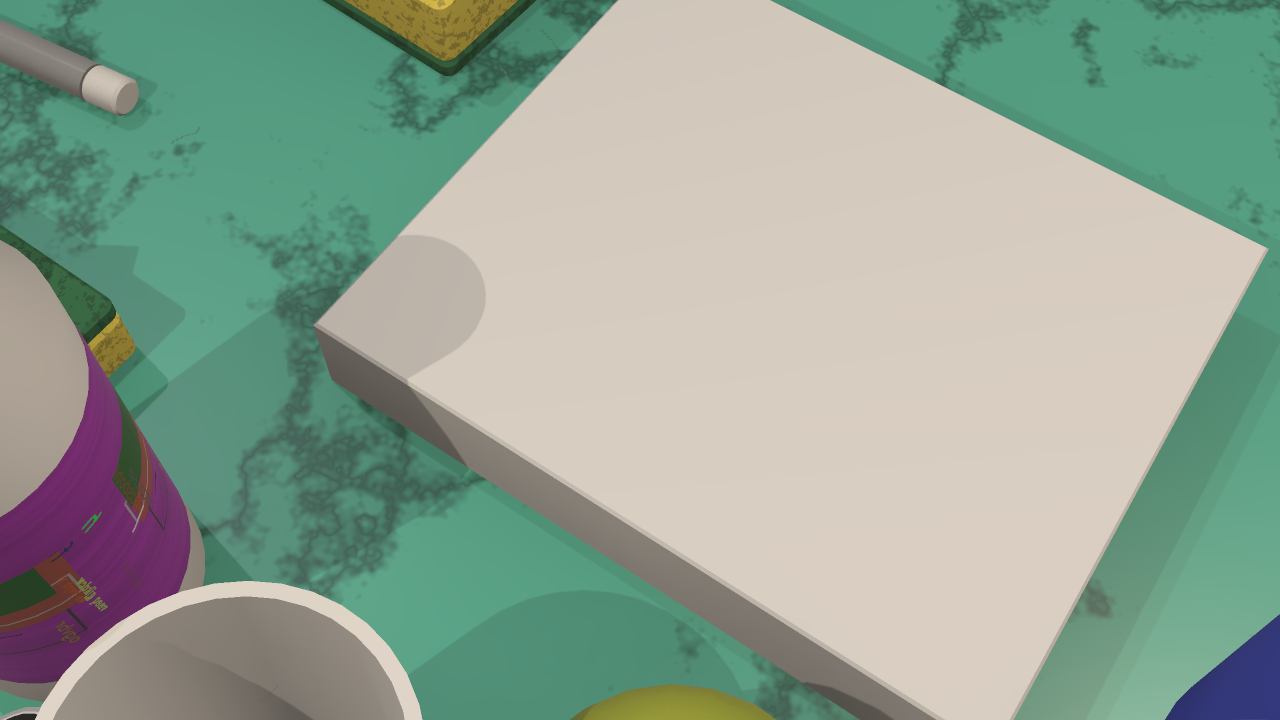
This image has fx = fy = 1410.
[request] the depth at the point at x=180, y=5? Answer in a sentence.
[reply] It's roughly 0.448 m from the lens.
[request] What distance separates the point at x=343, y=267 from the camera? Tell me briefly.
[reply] 0.400 m from the camera.
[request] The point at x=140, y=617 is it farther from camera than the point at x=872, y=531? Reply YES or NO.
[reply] NO
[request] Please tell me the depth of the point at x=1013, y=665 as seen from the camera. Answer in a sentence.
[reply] Its depth is about 0.316 m.
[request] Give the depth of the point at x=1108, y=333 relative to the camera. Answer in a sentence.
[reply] I'd say 0.360 m.
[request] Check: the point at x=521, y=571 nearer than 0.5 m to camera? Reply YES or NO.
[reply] YES
